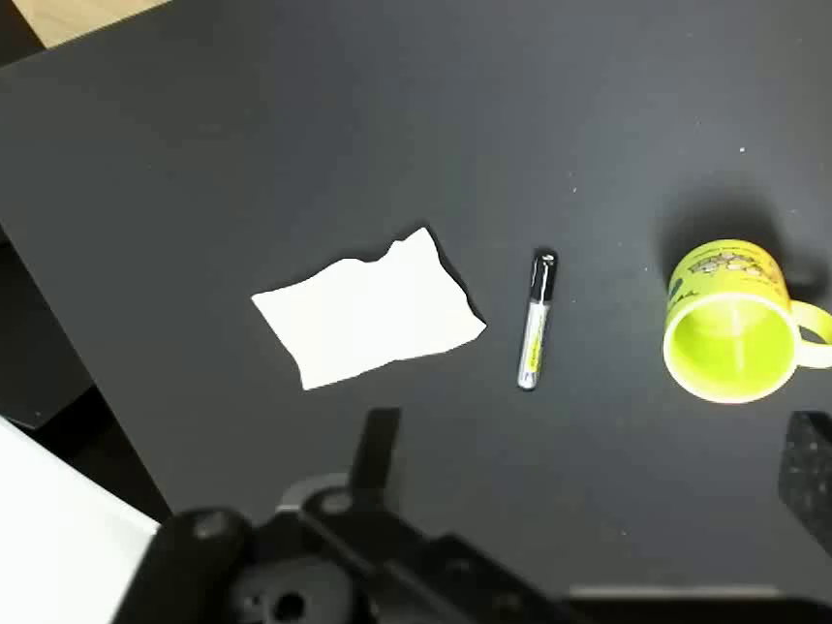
What's the white paper at (377,313)'s width? Answer: 10.7 cm
How long would a straight line from the marker at (544,258) to the white paper at (377,313) be? Answer: 16.7 cm
